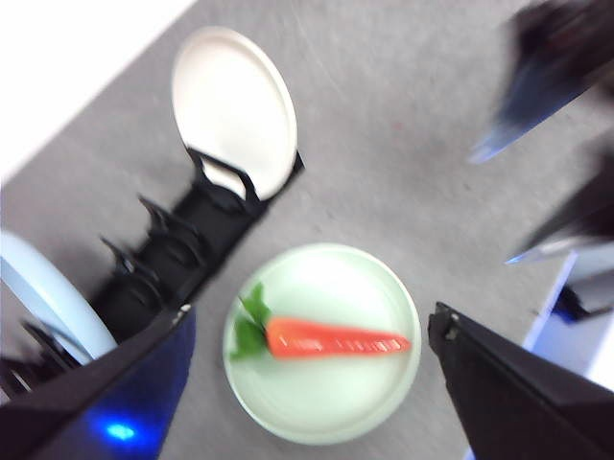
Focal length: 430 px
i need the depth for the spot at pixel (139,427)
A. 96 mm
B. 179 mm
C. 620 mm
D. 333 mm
A
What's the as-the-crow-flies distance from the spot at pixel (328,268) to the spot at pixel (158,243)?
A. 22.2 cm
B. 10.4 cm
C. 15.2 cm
A
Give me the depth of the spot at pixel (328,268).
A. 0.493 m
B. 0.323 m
A
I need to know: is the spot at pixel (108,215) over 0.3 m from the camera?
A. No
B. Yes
B
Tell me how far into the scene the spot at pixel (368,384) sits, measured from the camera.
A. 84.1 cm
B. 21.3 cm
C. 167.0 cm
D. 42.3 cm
D
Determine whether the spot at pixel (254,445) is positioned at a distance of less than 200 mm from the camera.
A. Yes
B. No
B
